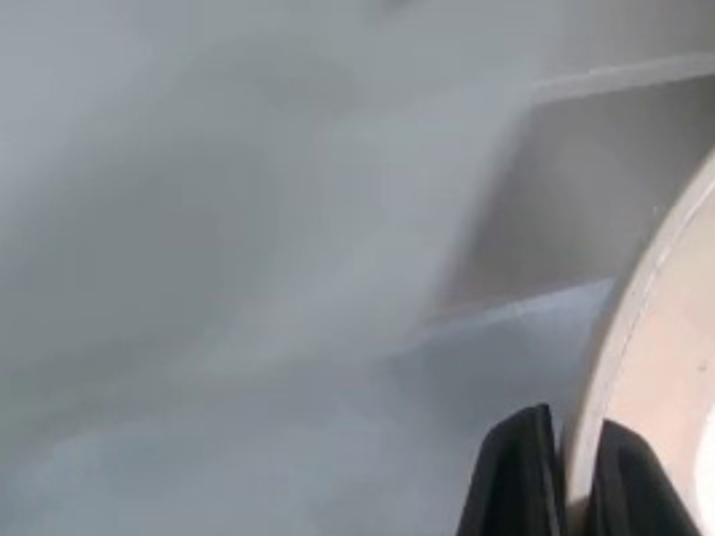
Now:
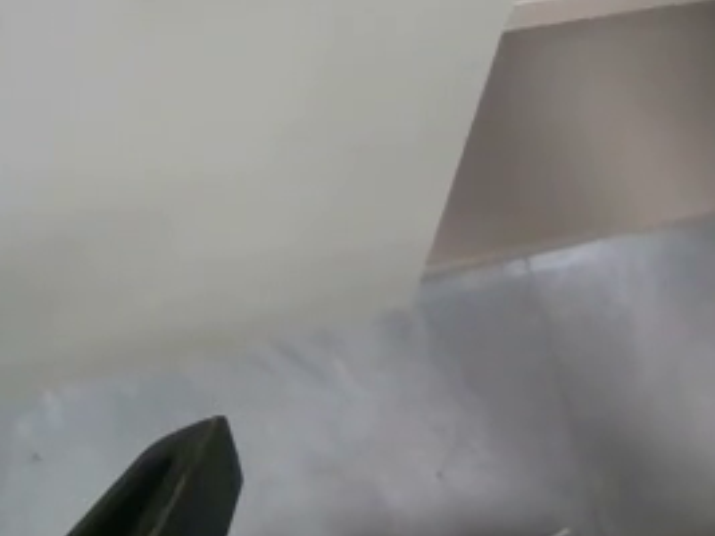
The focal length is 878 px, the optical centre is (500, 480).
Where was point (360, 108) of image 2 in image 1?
[394, 177]
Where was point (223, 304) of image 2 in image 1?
[245, 354]
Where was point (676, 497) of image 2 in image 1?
hidden
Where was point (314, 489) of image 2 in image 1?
[318, 527]
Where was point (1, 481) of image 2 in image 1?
[13, 530]
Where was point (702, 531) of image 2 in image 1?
out of view
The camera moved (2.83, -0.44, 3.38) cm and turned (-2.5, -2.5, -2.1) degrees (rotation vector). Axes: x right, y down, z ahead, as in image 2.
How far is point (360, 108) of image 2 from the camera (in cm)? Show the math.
In image 1: (394, 177)
Lens distortion: small
Corrected for the turn = (394, 177) rotated by (2.5, 2.5, 2.1) degrees = (443, 132)
Parallax in x = 443 - 360 = 83 px
Pixels from centre = 443 - 500 = -57 px
Depth = (focal length · move right - pixels from centre · move ahead) / parallax = (878 · 2.83 - (-57) · 3.38) / 83 = (2484.74 - (-192.66)) / 83 = 2677.4 / 83 = 32.3 cm
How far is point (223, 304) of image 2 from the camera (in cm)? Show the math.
In image 1: (245, 354)
Lens distortion: small
Corrected for the turn = (245, 354) rotated by (2.5, 2.5, 2.1) degrees = (290, 308)
Parallax in x = 290 - 223 = 67 px
Pixels from centre = 290 - 500 = -210 px
Depth = (focal length · move right - pixels from centre · move ahead) / parallax = (878 · 2.83 - (-210) · 3.38) / 67 = (2484.74 - (-709.8)) / 67 = 3194.54 / 67 = 47.7 cm
